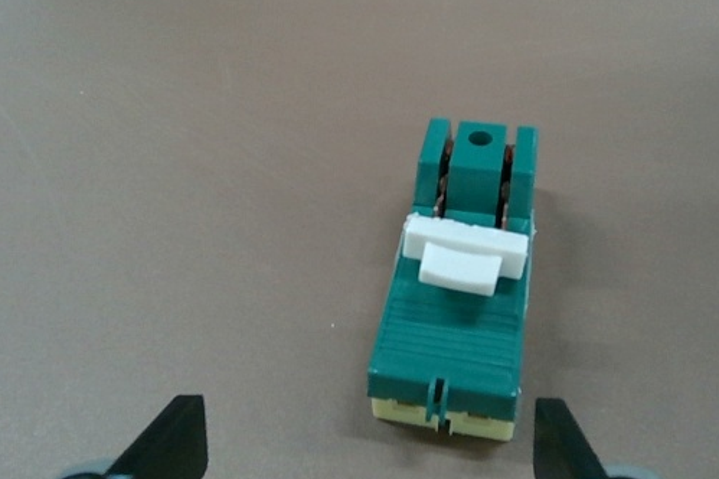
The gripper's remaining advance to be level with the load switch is 9mm.
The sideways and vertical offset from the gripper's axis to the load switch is 28mm right and 33mm up.
